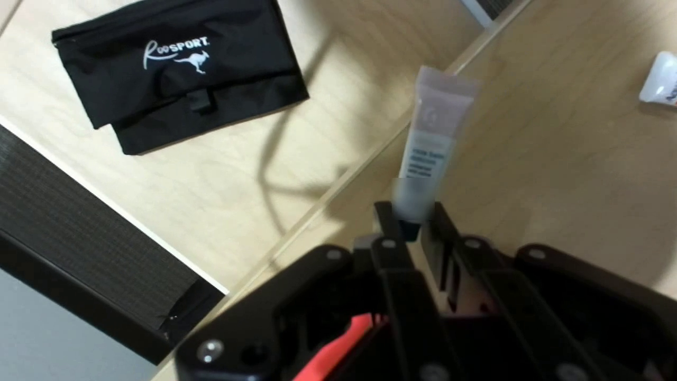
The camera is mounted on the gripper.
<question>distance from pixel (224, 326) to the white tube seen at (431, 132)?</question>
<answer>10.4 cm</answer>
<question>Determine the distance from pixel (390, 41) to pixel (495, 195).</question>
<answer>14.2 cm</answer>
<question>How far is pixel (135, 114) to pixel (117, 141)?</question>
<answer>3.9 cm</answer>
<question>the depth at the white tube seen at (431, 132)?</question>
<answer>15.3 cm</answer>
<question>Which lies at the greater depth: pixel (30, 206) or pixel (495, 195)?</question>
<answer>Pixel (30, 206)</answer>
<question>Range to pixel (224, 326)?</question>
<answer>8.9 cm</answer>
